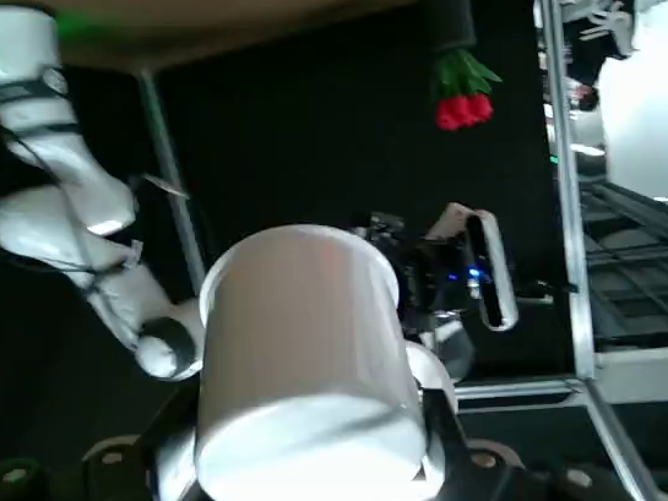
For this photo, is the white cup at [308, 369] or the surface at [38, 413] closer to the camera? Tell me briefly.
Looks like the white cup at [308, 369].
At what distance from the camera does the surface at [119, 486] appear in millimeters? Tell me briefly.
About 89 mm.
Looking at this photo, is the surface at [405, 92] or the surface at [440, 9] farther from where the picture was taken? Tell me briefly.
It's the surface at [405, 92].
